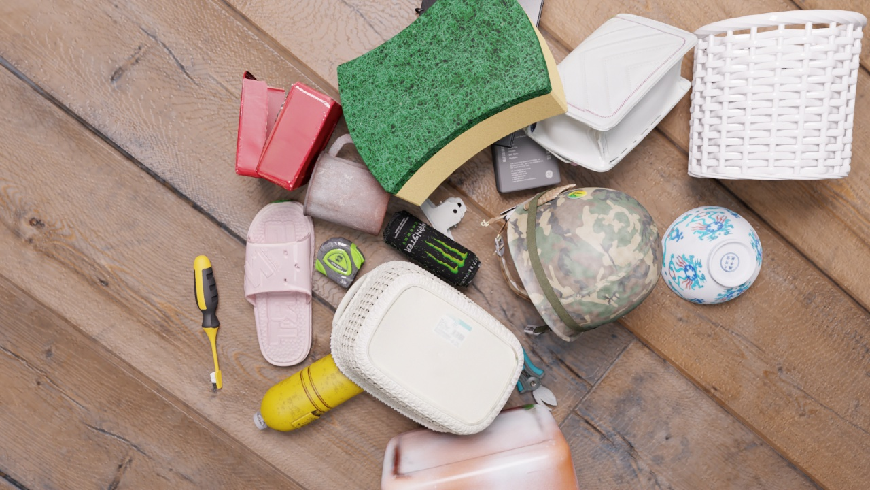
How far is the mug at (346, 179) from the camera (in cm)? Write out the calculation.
Edges: (348, 133), (323, 220)
Actual span across the view ≈ 12.0 cm
Span in pixels = √((348 − 323)² + (220 − 133)²) = 91 px
Focal length ≈ 620 px
Depth = focal length × actual span / span in pixels = 620 × 12.0 / 91 = 81.8 cm
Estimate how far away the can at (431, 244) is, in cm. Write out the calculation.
Edges: (388, 223), (474, 277)
Actual span across the view ≈ 14.1 cm
Span in pixels = √((474 − 388)² + (277 − 223)²) = 102 px
Depth = focal length × actual span / span in pixels = 620 × 14.1 / 102 = 85.7 cm
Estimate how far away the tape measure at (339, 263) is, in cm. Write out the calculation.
Edges: (320, 246), (358, 272)
Actual span across the view ≈ 6.4 cm
Span in pixels = √((358 − 320)² + (272 − 246)²) = 46 px
Depth = focal length × actual span / span in pixels = 620 × 6.4 / 46 = 86.3 cm
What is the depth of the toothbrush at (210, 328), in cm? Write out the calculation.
Edges: (202, 255), (217, 389)
Actual span across the view ≈ 19.2 cm
Span in pixels = √((217 − 202)² + (389 − 255)²) = 135 px
Depth = focal length × actual span / span in pixels = 620 × 19.2 / 135 = 88.2 cm
